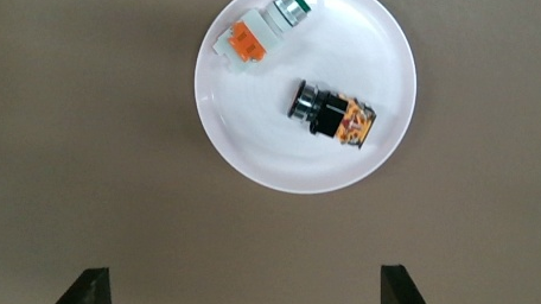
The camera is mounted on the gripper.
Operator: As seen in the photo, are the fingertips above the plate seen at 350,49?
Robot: No.
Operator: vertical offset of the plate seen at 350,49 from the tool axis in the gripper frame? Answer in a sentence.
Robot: For the arm to point straight at the plate seen at 350,49, its up/down shift in the gripper frame is 8.2 centimeters up.
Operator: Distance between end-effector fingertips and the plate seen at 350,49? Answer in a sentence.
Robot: Right now, the plate seen at 350,49 is 25.7 centimeters from the gripper tips.
